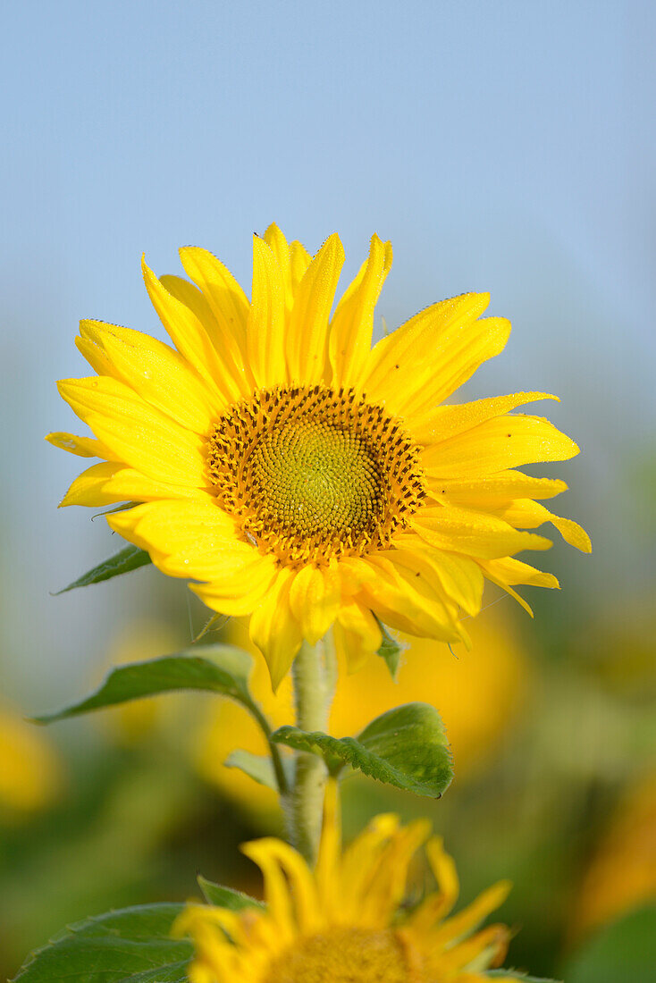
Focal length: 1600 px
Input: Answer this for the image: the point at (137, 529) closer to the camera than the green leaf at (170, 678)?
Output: Yep.
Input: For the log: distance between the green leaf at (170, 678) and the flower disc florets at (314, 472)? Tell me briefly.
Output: Around 8.6 centimeters, point to point.
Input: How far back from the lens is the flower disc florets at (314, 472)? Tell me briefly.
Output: Somewhere near 55.4 centimeters.
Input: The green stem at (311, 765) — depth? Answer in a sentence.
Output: That's 52.5 centimeters.
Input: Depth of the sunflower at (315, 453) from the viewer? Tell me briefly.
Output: 56.3 centimeters from the camera.
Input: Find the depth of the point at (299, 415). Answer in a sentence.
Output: The point at (299, 415) sits about 56.6 centimeters away.
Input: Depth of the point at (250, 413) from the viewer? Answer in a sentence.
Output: The camera is 55.8 centimeters from the point at (250, 413).
